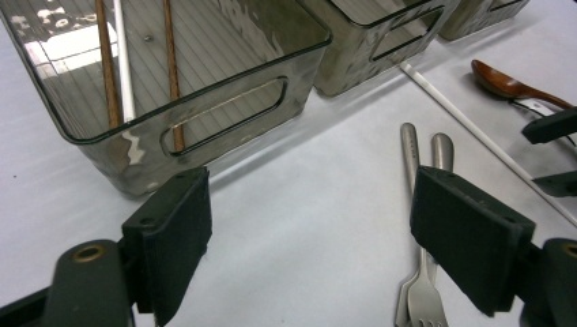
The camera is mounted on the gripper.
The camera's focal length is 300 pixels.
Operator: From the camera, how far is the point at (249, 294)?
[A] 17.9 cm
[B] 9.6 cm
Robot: [A]
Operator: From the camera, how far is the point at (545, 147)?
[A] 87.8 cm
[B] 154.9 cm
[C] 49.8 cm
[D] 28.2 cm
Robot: [D]
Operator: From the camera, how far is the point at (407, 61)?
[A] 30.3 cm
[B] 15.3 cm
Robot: [A]
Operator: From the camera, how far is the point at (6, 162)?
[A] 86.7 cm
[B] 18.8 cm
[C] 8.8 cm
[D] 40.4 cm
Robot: [B]
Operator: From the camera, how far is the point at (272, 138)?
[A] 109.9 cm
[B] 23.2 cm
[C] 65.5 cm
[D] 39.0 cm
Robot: [B]
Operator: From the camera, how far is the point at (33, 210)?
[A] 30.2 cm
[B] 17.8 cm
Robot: [B]
